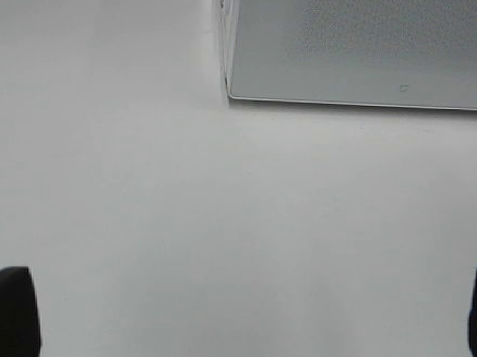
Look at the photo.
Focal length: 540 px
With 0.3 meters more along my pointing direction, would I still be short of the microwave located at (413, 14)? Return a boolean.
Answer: true
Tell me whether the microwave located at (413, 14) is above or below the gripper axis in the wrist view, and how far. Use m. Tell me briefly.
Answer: I'd say 0.026 meters up.
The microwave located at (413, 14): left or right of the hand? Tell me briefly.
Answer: Confirmed: right.
